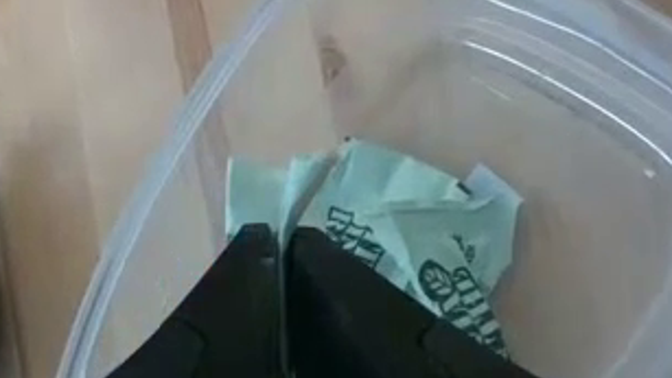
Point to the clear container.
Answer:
(651, 149)

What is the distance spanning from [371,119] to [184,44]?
6.2 centimetres

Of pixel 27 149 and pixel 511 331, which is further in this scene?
pixel 27 149

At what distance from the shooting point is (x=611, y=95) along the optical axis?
0.15 m

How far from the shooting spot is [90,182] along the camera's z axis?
0.22 m

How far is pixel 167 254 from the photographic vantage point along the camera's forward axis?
0.20 m

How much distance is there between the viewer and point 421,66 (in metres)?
0.16

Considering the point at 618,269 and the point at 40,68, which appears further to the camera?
the point at 40,68

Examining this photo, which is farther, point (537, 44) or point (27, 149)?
point (27, 149)

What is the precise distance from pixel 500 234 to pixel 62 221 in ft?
0.46

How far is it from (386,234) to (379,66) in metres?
0.04

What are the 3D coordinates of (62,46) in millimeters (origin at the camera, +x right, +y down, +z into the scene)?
(-91, -47, 221)

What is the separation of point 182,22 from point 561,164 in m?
0.11

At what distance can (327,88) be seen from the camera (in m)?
0.18

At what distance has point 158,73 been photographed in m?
0.20

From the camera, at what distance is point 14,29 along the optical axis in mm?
233

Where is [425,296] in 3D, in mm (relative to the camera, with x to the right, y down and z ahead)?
(17, 21, 148)

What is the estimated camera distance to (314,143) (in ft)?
0.58
